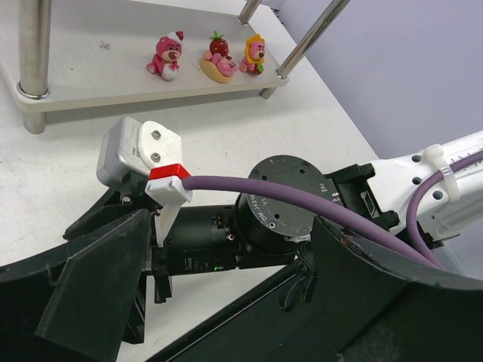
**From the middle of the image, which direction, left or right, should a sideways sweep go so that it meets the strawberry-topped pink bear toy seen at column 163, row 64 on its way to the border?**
left

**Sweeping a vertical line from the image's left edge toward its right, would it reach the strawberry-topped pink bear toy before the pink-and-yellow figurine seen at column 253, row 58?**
yes

